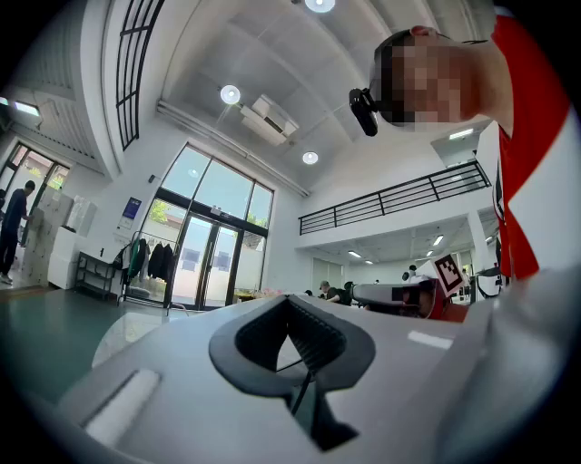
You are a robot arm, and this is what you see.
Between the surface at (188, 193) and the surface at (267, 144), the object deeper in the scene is the surface at (267, 144).
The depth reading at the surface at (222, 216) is 12.2 feet.
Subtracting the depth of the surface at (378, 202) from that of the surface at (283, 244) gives 4.0 feet.
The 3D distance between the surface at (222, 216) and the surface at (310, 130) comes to 13.8 feet.
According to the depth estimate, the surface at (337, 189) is 15.8 feet from the camera.
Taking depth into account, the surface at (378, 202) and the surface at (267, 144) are 14.4 feet apart.
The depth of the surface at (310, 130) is 13.9 feet.
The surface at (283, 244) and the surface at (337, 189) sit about 9.3 feet from each other.
